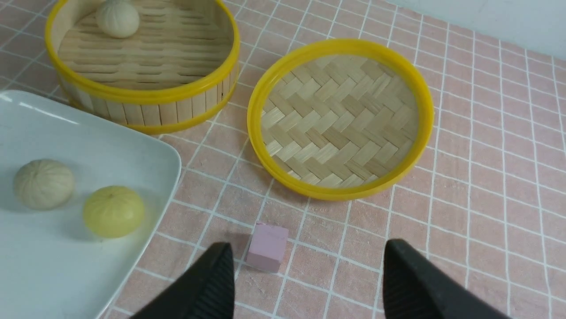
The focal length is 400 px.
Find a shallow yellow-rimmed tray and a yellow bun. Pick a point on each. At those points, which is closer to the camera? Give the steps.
Shallow yellow-rimmed tray: pixel (340, 117), depth ~ 52.0 cm
Yellow bun: pixel (113, 211), depth ~ 38.0 cm
Comparison: 38.0 < 52.0
Answer: yellow bun
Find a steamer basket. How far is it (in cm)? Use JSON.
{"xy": [145, 95], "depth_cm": 43.6}
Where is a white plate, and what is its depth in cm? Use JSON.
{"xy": [53, 274], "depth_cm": 37.8}
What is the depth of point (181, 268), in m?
0.403
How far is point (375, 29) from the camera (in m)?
0.679
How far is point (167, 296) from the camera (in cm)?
8.5
